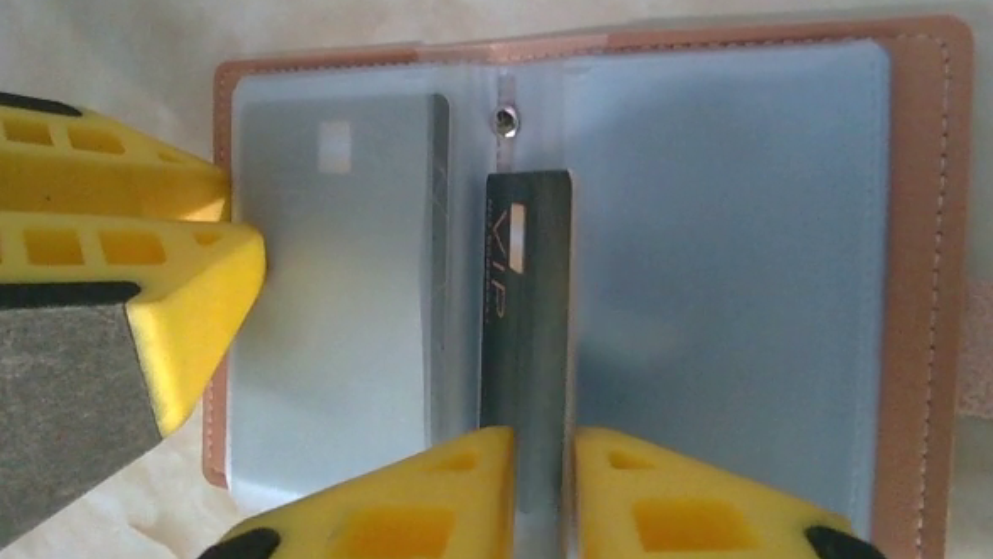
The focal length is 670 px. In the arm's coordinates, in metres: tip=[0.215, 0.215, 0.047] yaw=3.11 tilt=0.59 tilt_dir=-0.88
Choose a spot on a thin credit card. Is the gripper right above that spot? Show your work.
Thin credit card: at (527, 205)
Where the gripper would land: (606, 403)
Offset right in the image ≈ -0.007 m
Offset up in the image ≈ 0.035 m
Image right, in the arm's axes = (cos(yaw), sin(yaw)) = (cos(3.11), sin(3.11)) = (-1.000, 0.032)
Image up, in the arm's axes = (-sin(yaw), cos(yaw)) = (-0.032, -1.000)
Move = offset right × image right + offset up × image up = -0.007 × (-1.000, 0.032) + 0.035 × (-0.032, -1.000) = (0.006, -0.035) m
Goal = tip + move = (0.215, 0.215) + (0.006, -0.035) = (0.221, 0.180) m
Length of the move = √(0.006² + (-0.035)²) = 0.036 m
Lined up (within 0.02 m)? 0.036 ≥ 0.02, so no
